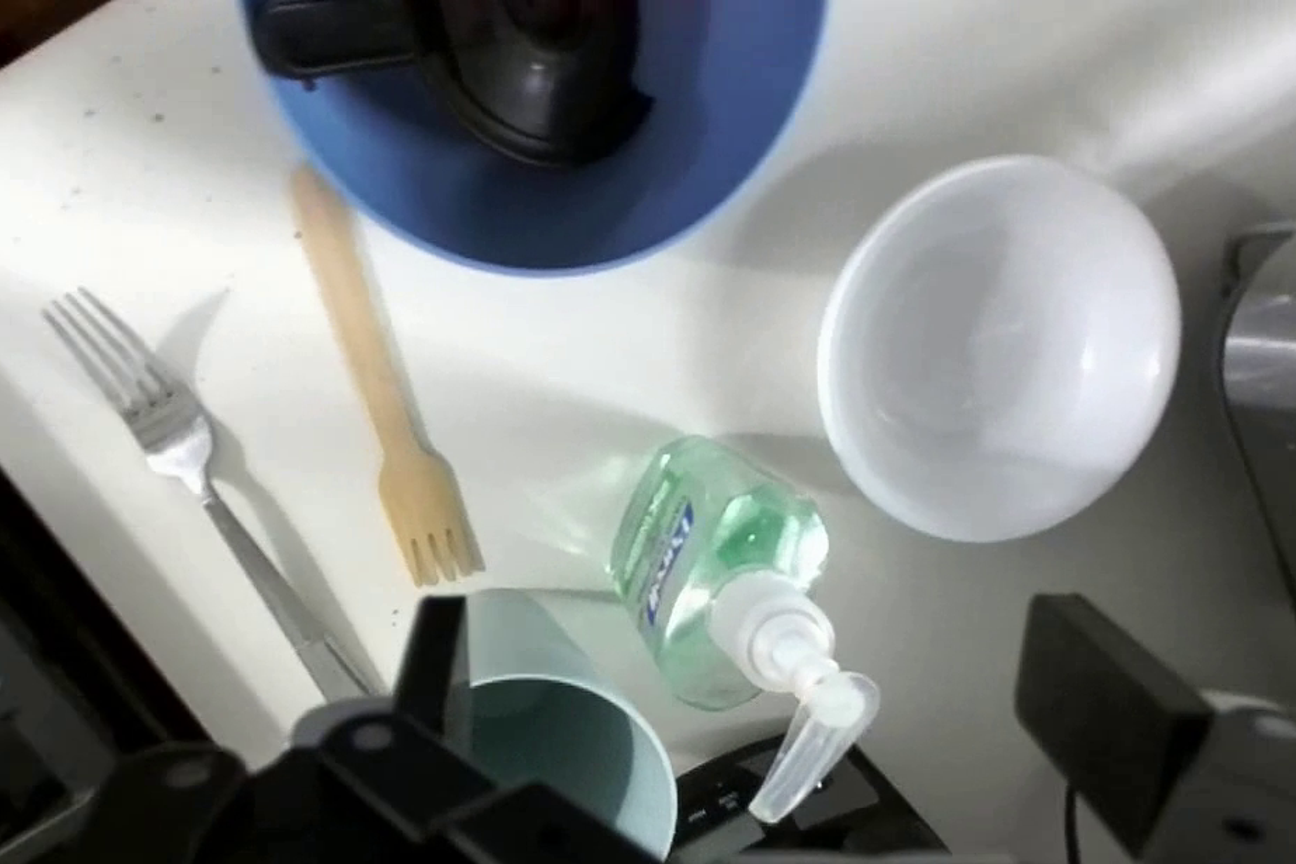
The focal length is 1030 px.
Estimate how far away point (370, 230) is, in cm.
36.6
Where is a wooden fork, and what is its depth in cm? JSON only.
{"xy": [380, 380], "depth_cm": 37.8}
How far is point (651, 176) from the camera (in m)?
0.347
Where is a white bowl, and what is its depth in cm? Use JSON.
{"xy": [997, 351], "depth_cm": 40.1}
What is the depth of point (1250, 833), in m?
0.091
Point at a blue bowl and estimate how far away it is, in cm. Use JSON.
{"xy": [549, 212], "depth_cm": 34.4}
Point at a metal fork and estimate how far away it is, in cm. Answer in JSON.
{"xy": [176, 442], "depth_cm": 37.2}
